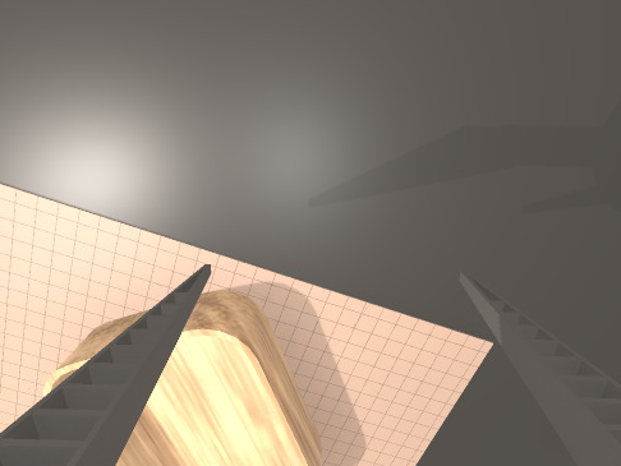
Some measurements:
the tray at (215, 398) z-depth	261 millimeters
the spot at (19, 213) z-depth	218 millimeters
the spot at (573, 123) z-depth	195 millimeters
the spot at (488, 160) z-depth	203 millimeters
